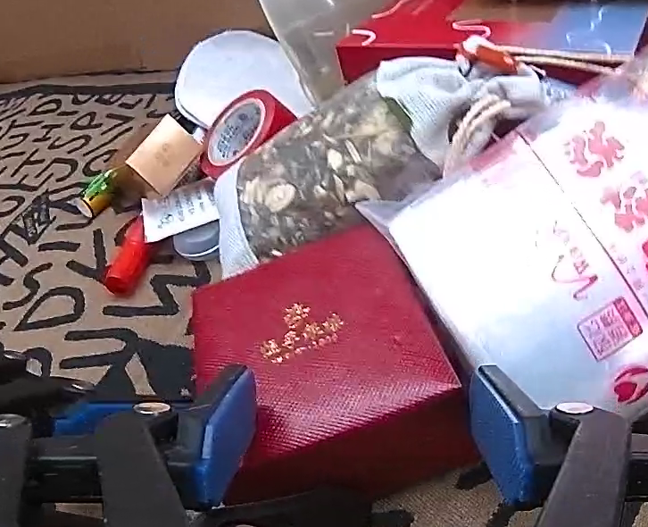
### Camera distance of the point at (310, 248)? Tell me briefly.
The point at (310, 248) sits about 20.9 cm away.

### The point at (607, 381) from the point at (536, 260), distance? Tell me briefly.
roughly 3.7 cm

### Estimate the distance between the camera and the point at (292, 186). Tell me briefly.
About 23.0 cm from the camera.

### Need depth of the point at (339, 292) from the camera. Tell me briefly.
The point at (339, 292) sits about 19.0 cm away.

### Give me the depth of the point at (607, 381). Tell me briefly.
Around 15.3 cm.

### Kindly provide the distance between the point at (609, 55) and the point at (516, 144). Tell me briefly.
Estimated: 8.2 cm.

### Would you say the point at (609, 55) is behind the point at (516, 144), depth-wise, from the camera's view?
yes

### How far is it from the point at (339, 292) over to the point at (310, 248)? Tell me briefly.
approx 2.5 cm

